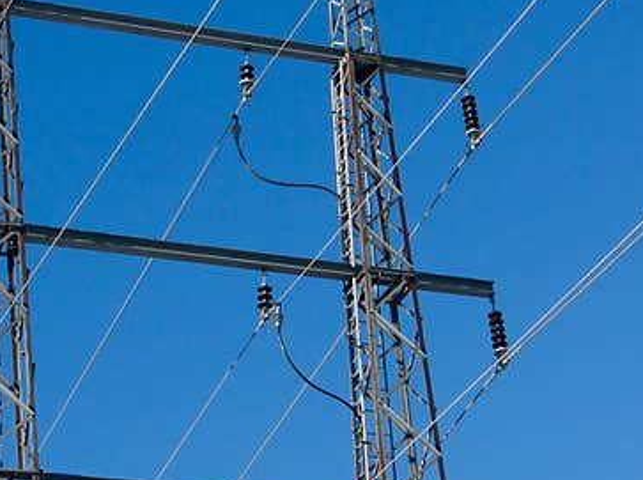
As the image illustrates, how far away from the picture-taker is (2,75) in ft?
84.3

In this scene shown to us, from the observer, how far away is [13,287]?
24024mm

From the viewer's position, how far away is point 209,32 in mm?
27604

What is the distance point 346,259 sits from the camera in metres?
26.4

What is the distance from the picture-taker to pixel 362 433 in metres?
24.8

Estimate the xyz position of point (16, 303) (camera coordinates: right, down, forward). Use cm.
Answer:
(-349, 73, 2386)

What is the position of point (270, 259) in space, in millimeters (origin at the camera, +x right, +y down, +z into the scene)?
(-650, 247, 26425)

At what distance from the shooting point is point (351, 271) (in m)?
25.9

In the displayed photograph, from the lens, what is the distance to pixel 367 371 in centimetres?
2519

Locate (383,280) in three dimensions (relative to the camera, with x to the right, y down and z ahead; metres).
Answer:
(0.77, 0.51, 26.02)

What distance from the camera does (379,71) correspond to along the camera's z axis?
2774 cm

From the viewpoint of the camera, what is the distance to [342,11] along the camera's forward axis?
28576mm
